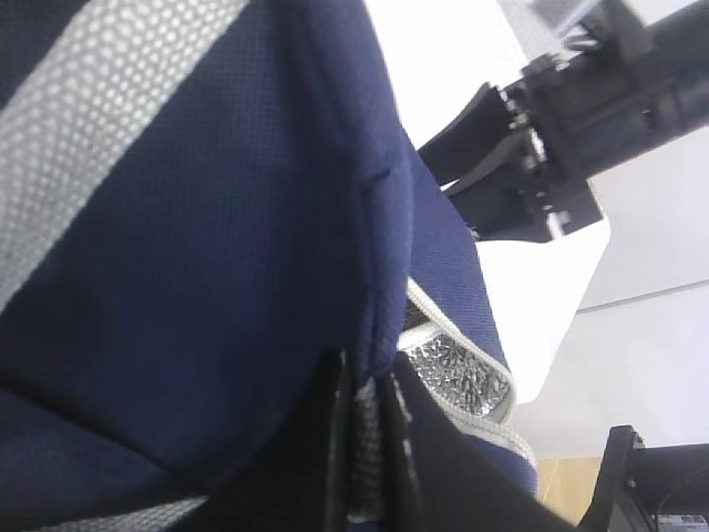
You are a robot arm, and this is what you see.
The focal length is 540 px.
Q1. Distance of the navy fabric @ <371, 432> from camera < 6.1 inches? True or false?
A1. True.

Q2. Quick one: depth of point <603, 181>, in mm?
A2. ~835 millimetres.

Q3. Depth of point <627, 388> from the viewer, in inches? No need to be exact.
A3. ~40 inches.

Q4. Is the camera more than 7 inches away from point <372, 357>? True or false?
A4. False.

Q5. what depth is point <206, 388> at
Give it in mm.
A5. ~128 millimetres.

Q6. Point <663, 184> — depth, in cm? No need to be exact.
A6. ~80 centimetres.

